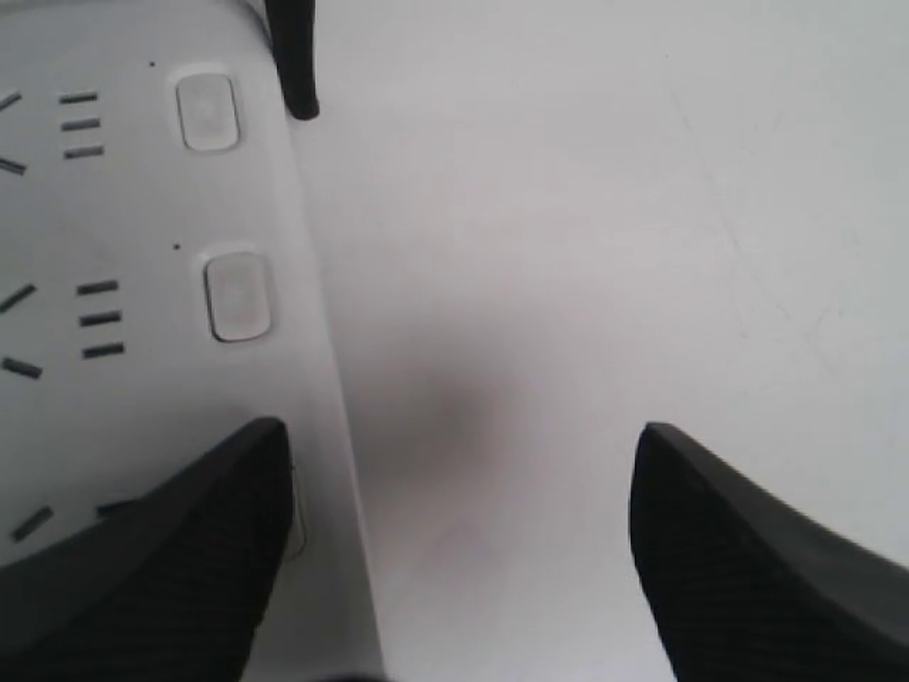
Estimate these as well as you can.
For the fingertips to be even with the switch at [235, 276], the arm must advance 0.030m.
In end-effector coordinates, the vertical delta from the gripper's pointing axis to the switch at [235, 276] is 0.032m up.
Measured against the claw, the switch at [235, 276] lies left.
